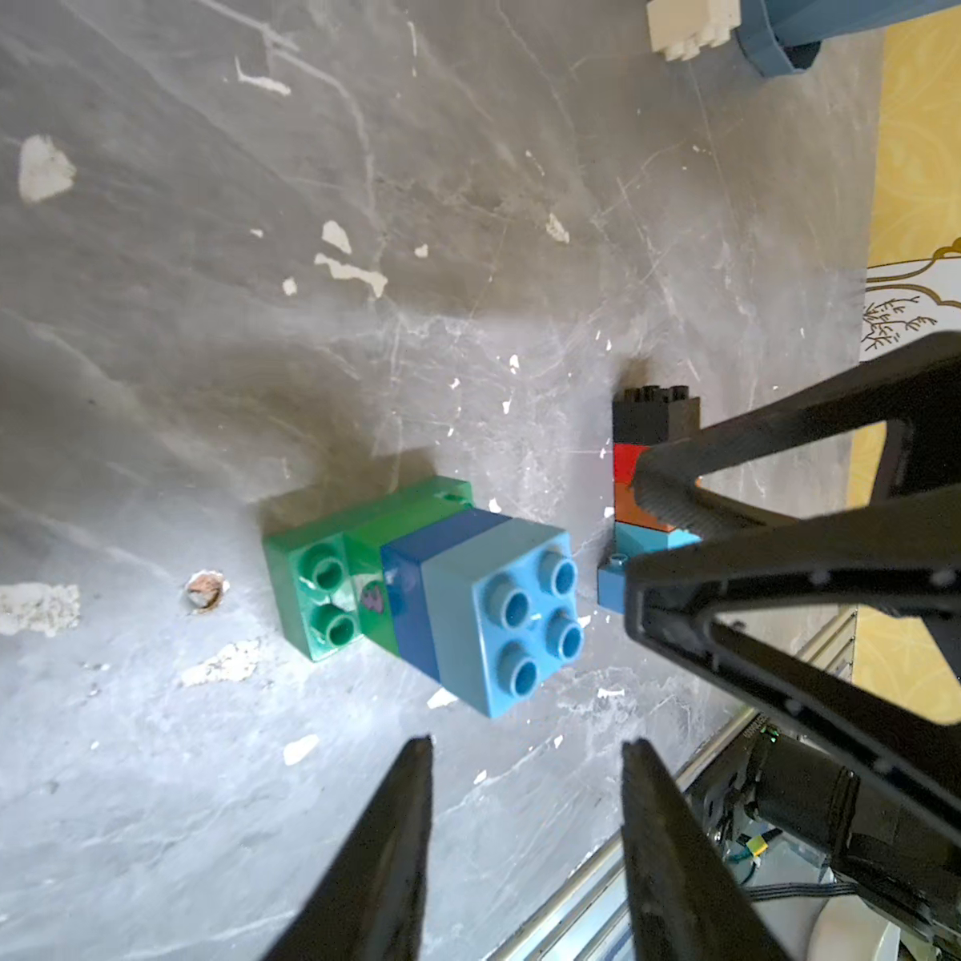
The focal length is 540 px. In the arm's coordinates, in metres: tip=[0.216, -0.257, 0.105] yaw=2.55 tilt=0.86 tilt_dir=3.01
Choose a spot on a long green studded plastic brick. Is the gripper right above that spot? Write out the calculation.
Long green studded plastic brick: pixel (321, 596)
Where the gripper would land: (319, 637)
Error right in the image: about 0.001 m
Error up in the image: about 0.011 m
Image right, in the arm's axes = (cos(yaw), sin(yaw)) = (cos(2.55), sin(2.55)) = (-0.830, 0.558)
Image up, in the arm's axes = (-sin(yaw), cos(yaw)) = (-0.558, -0.830)
Move = error right * image right + error up * image up = 0.001 * (-0.830, 0.558) + 0.011 * (-0.558, -0.830) = (-0.007, -0.009) m
Goal = tip + move = (0.216, -0.257) + (-0.007, -0.009) = (0.209, -0.266) m
Length of the move = sqrt((-0.007)^2 + (-0.009)^2) = 0.011 m
Lined up (within 0.02 m)? 0.011 < 0.02, so yes
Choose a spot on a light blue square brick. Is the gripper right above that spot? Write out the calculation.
Light blue square brick: pixel (511, 621)
Where the gripper would land: (319, 637)
Error right in the image: about 0.016 m
Error up in the image: about 0.016 m
Image right, in the arm's axes = (cos(yaw), sin(yaw)) = (cos(2.55), sin(2.55)) = (-0.830, 0.558)
Image up, in the arm's axes = (-sin(yaw), cos(yaw)) = (-0.558, -0.830)
Move = error right * image right + error up * image up = 0.016 * (-0.830, 0.558) + 0.016 * (-0.558, -0.830) = (-0.022, -0.004) m
Goal = tip + move = (0.216, -0.257) + (-0.022, -0.004) = (0.194, -0.261) m
Length of the move = sqrt((-0.022)^2 + (-0.004)^2) = 0.022 m
Lined up (within 0.02 m)? 0.022 >= 0.02, so no
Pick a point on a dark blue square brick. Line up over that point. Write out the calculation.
Dark blue square brick: pixel (413, 599)
Where the gripper would land: (319, 637)
Error right in the image: about 0.010 m
Error up in the image: about 0.016 m
Image right, in the arm's axes = (cos(yaw), sin(yaw)) = (cos(2.55), sin(2.55)) = (-0.830, 0.558)
Image up, in the arm's axes = (-sin(yaw), cos(yaw)) = (-0.558, -0.830)
Move = error right * image right + error up * image up = 0.010 * (-0.830, 0.558) + 0.016 * (-0.558, -0.830) = (-0.017, -0.008) m
Goal = tip + move = (0.216, -0.257) + (-0.017, -0.008) = (0.199, -0.265) m
Length of the move = sqrt((-0.017)^2 + (-0.008)^2) = 0.019 m
Lined up before moving (within 0.02 m)? 0.019 < 0.02, so yes
